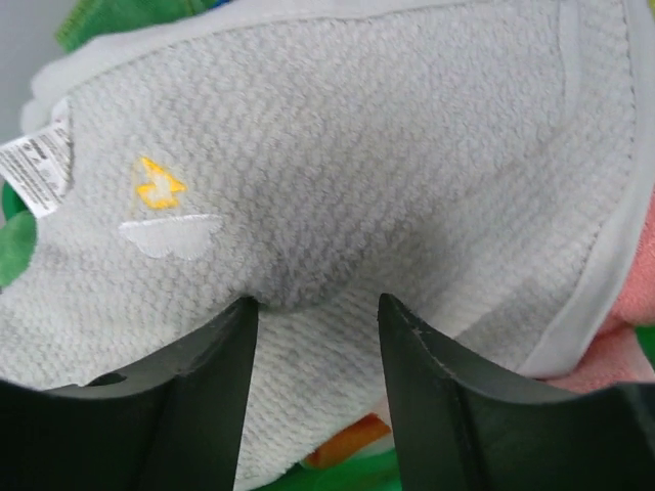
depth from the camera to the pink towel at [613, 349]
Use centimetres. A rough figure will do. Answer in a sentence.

From where the picture was taken, the pink towel at [613, 349] is about 15 cm away.

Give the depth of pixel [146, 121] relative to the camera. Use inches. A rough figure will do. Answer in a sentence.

The distance between the lens and pixel [146, 121] is 5 in.

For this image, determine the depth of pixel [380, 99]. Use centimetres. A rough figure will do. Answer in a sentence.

The depth of pixel [380, 99] is 14 cm.

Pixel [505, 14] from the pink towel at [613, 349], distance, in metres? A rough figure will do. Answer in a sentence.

Measured in 3D, the distance from pixel [505, 14] to the pink towel at [613, 349] is 0.13 m.

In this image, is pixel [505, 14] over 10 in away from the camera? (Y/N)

N.

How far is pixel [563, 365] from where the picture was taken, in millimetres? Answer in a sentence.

Pixel [563, 365] sits 149 mm from the camera.

